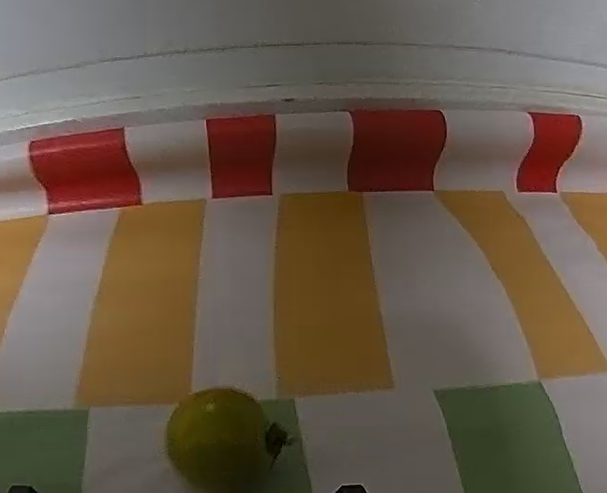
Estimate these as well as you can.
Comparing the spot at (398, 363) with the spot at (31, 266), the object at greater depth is the spot at (31, 266).
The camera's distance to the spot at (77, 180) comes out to 23.6 cm.
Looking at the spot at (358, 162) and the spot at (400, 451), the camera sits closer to the spot at (400, 451).
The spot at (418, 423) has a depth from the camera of 16.7 cm.
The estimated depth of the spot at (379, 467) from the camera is 15.5 cm.
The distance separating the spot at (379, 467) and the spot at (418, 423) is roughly 2.0 cm.
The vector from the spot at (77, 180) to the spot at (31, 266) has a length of 4.4 cm.
